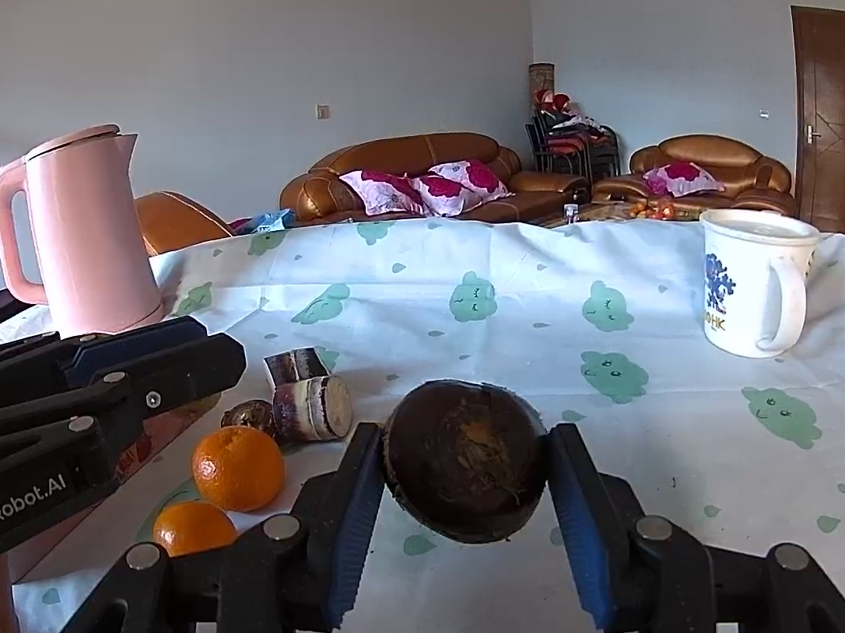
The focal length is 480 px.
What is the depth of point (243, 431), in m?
0.214
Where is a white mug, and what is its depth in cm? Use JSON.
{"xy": [758, 256], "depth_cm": 28.1}
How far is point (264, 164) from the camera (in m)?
2.595
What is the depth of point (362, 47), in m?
2.920
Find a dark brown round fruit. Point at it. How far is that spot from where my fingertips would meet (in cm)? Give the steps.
Where the fingertips would meet: at (467, 444), depth: about 12.9 cm
Dark brown round fruit: at (464, 449), depth: about 10.7 cm
Forward = object depth - fingertip depth = 10.7 - 12.9 = -2.2 cm
Right of the fingertips: about -0.1 cm
Down from the fingertips: about -0.5 cm
Total distance = sqrt(forward^2 + right^2 + down^2) = sqrt((-2.2)^2 + (-0.1)^2 + (-0.5)^2) = 2.3 cm
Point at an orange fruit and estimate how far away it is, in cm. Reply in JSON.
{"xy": [239, 463], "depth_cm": 19.8}
